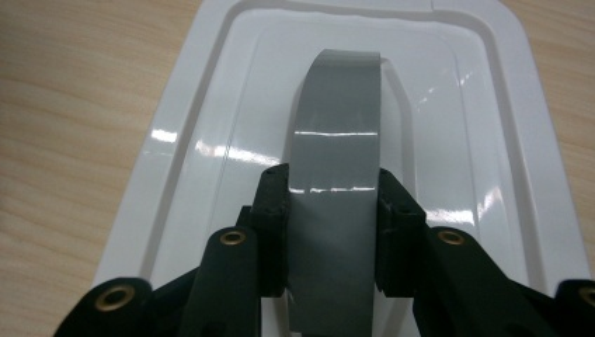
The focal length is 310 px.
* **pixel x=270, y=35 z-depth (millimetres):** 168
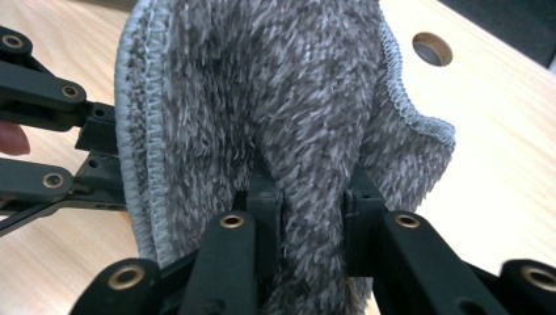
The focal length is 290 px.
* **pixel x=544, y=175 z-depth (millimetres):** 280
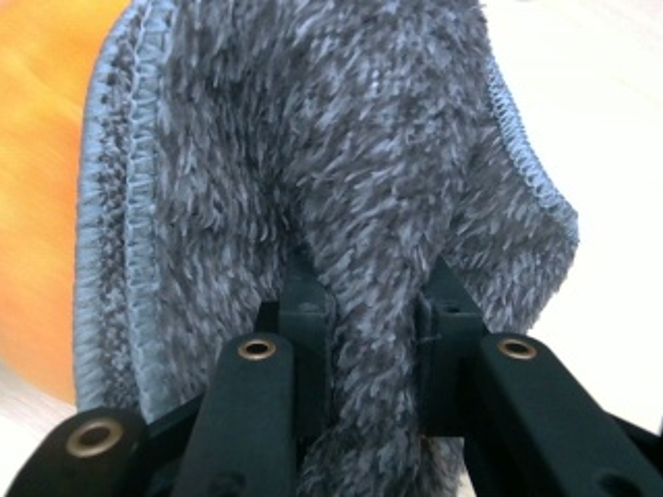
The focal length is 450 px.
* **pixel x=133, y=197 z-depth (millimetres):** 76
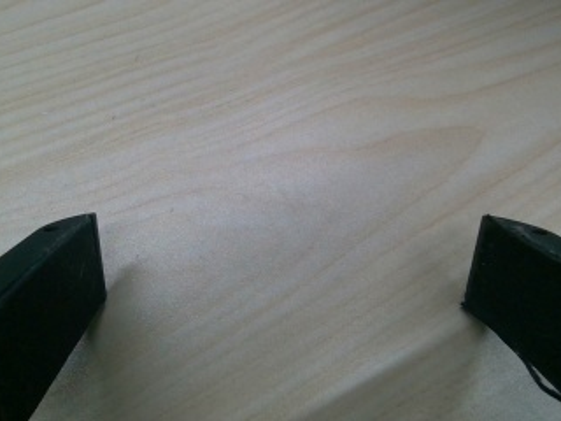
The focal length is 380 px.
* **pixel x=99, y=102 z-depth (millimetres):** 122
